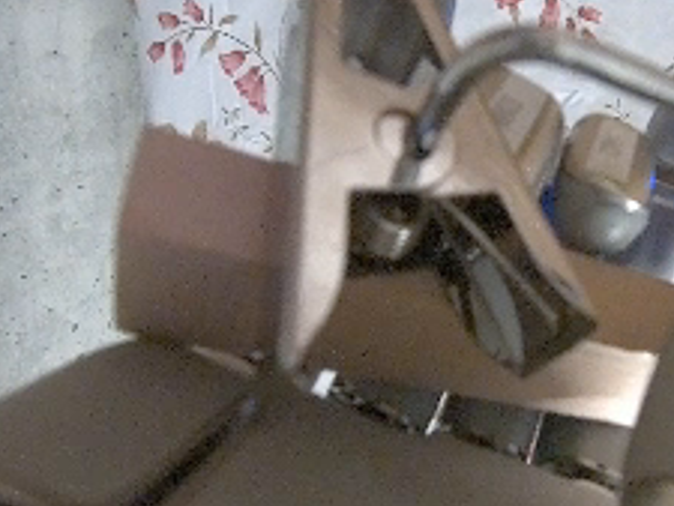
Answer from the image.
is the point at (37,157) further away than 40 inches from cam -> No
How far does the point at (202,85) lie from the point of view of this shot in inches? -> 25.6 inches
Is the point at (4,88) nearer the camera than the point at (133,79), or is it the reverse? -> The point at (4,88)
Tell me the distance from the viewpoint to the point at (67,253). Answer in inches. -> 29.0 inches
